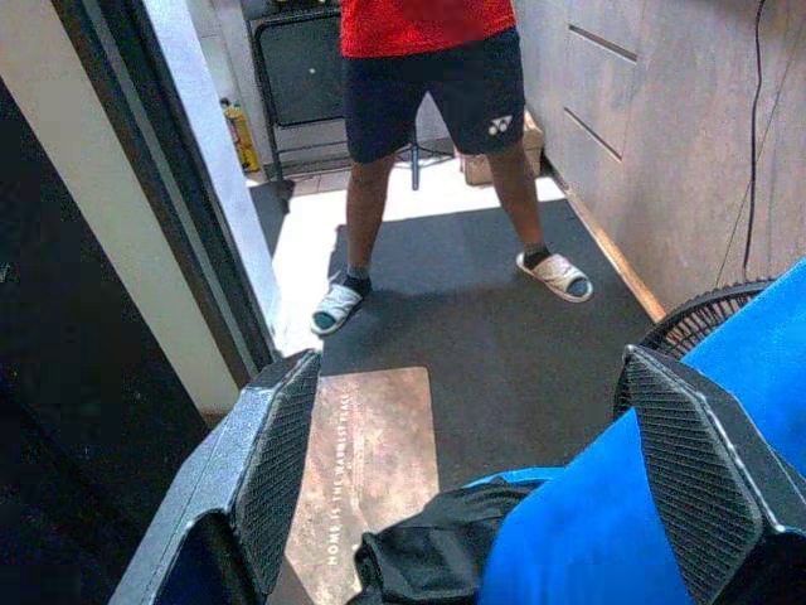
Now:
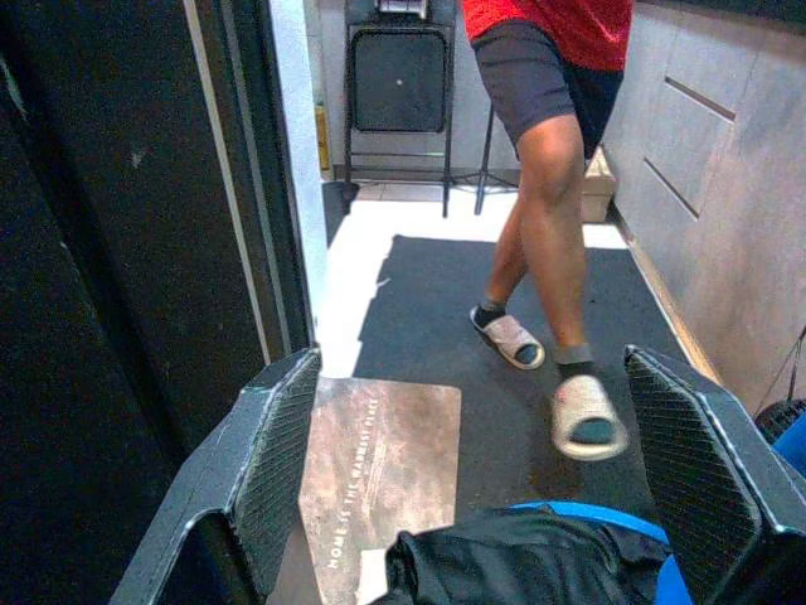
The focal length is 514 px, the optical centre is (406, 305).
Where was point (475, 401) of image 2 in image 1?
[442, 376]
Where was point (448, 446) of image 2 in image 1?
[424, 425]
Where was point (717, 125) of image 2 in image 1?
[622, 67]
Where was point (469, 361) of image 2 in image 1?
[430, 337]
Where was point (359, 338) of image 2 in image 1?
[320, 336]
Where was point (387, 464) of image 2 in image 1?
[367, 454]
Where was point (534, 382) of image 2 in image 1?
[496, 347]
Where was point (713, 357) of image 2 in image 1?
[656, 290]
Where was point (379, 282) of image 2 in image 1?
[330, 277]
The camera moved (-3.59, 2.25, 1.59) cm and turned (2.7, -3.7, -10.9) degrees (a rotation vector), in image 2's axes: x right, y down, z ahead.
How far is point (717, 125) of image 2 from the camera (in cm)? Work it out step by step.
In image 1: (622, 67)
Lens distortion: small
Corrected for the turn = (622, 67) rotated by (-2.7, 3.7, 10.9) degrees = (697, 137)
Disparity in x = 697 - 717 = -20 px
Pixels from centre = 697 - 406 = 291 px
Depth = (focal length * move right - pixels from centre * move ahead) / disparity = (514 * (-3.59) - 291 * 1.59) / (-20) = (-1845.26 - 462.69) / (-20) = -2307.95 / (-20) = 115.4 cm
